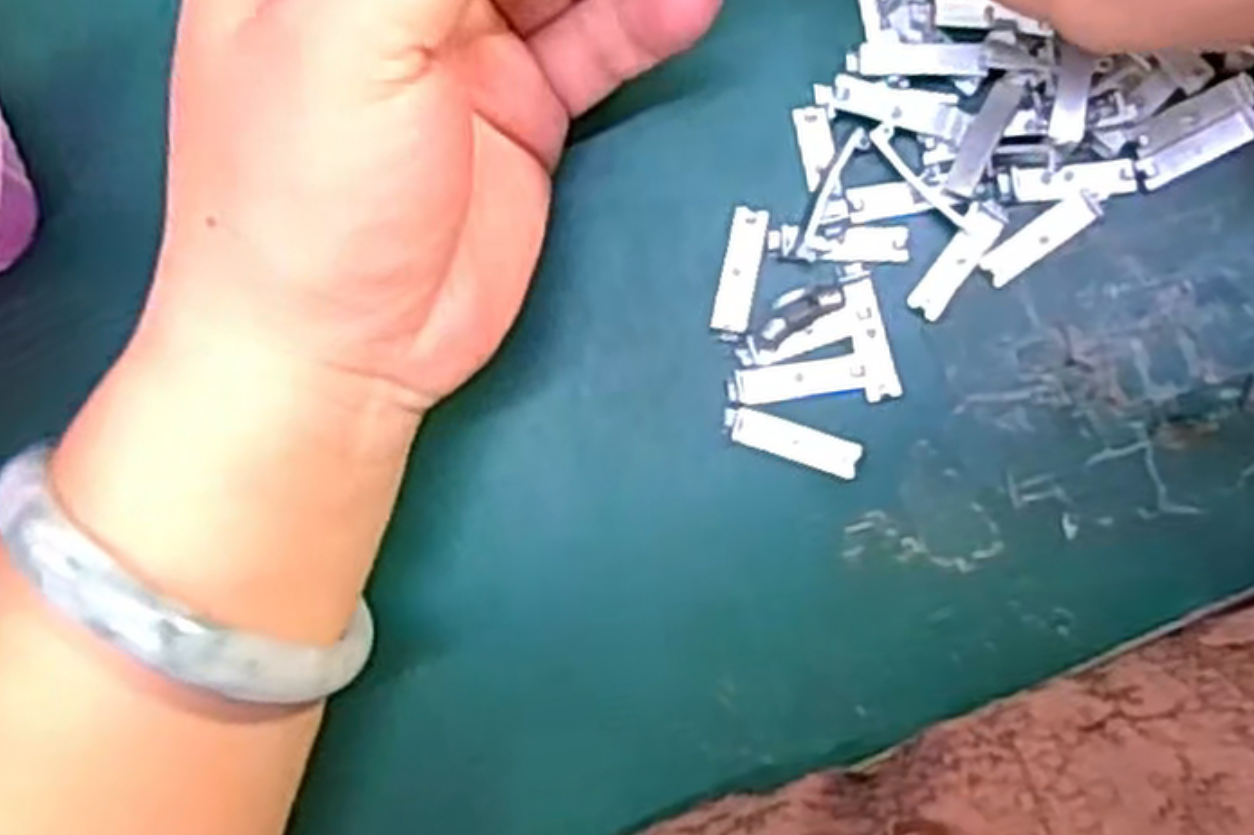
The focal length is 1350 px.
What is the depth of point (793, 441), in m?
0.28
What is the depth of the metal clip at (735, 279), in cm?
28.0
